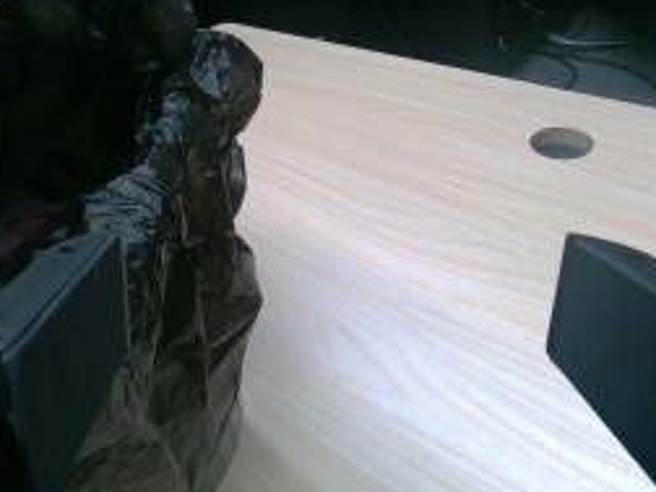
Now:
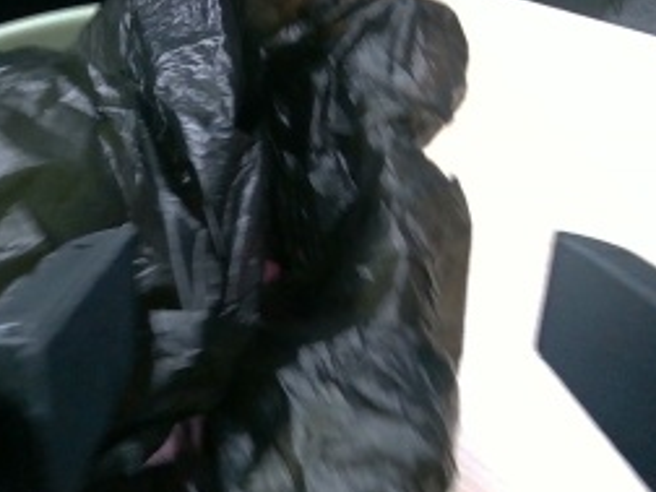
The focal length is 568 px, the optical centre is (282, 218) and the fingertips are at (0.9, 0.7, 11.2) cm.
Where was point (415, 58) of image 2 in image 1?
[206, 68]
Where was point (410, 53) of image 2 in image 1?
[202, 65]
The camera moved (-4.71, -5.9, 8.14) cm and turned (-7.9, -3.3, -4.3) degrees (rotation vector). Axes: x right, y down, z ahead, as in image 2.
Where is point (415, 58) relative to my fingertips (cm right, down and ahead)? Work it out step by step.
Same point in image 1: (206, 68)
Lens distortion: small
With the camera's turn undone = (206, 68) rotated by (7.9, 3.3, 4.3) degrees = (251, -23)
Disparity in x = 251 - 415 = -164 px
Pixels from centre = 251 - 282 = -31 px
Depth = (focal length · move right - pixels from centre · move ahead) / disparity = (568 · (-4.71) - (-31) · 8.14) / (-164) = (-2675.28 - (-252.34)) / (-164) = -2422.94 / (-164) = 14.8 cm
Right of the camera = (x - centre x) · depth / focal length = (415 - 282) · 14.8 / 568 = 3.5 cm
Down from the camera = (y - centre y) · depth / focal length = (58 - 218) · 14.8 / 568 = -4.2 cm
Offset = (right, down, depth) - fingertips = (3.5, -4.2, 14.8) - (0.9, 0.7, 11.2) = (2.6, -4.9, 3.6) cm
Between the fingers? no
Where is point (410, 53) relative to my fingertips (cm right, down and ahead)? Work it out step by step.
Same point in image 1: (202, 65)
Lens distortion: small
With the camera's turn undone = (202, 65) rotated by (7.9, 3.3, 4.3) degrees = (247, -26)
Disparity in x = 247 - 410 = -163 px
Pixels from centre = 247 - 282 = -35 px
Depth = (focal length · move right - pixels from centre · move ahead) / disparity = (568 · (-4.71) - (-35) · 8.14) / (-163) = (-2675.28 - (-284.9)) / (-163) = -2390.38 / (-163) = 14.7 cm
Right of the camera = (x - centre x) · depth / focal length = (410 - 282) · 14.7 / 568 = 3.3 cm
Down from the camera = (y - centre y) · depth / focal length = (53 - 218) · 14.7 / 568 = -4.3 cm
Offset = (right, down, depth) - fingertips = (3.3, -4.3, 14.7) - (0.9, 0.7, 11.2) = (2.4, -5.0, 3.5) cm
Between the fingers? no
